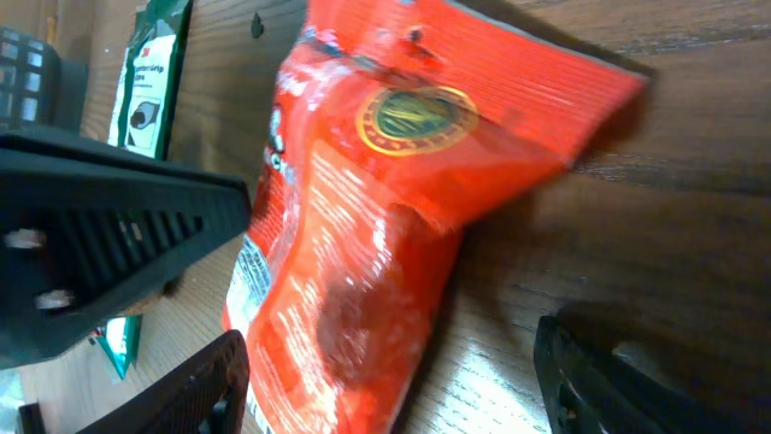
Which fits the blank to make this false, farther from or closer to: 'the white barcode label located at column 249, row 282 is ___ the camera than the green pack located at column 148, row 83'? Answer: Farther from
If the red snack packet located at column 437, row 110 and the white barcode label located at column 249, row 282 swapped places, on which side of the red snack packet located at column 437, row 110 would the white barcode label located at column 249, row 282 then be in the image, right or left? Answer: Right
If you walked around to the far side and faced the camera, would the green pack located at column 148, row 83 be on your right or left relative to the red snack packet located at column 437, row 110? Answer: Right
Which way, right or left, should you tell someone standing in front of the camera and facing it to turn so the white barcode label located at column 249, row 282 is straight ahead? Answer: Right
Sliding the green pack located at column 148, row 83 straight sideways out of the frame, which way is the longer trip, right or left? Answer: Right
